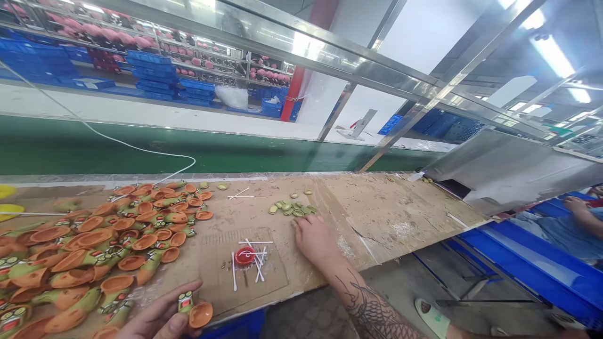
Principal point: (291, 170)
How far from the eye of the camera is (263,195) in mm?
479

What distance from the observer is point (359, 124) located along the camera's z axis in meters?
1.222

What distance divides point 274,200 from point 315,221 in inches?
6.33

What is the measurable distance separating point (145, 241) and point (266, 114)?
3495 mm

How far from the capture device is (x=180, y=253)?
0.999 feet

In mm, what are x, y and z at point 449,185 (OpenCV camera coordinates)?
(927, 119, 865)

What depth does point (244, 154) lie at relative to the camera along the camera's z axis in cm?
68.4

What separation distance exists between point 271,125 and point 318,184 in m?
0.792

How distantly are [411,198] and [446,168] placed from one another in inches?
18.31

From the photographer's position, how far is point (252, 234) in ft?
1.176

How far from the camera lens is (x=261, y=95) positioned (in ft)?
14.608

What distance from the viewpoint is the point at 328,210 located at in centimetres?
48.4

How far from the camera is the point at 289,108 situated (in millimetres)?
1718

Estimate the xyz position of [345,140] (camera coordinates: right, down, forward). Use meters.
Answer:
(0.428, -0.327, 1.190)

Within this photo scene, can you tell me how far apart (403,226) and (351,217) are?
0.198 m

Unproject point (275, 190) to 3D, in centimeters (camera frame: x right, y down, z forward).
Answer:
(-5.6, 9.0, 50.5)

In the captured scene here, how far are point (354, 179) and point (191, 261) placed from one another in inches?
25.87

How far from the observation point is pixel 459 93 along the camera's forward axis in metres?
6.415
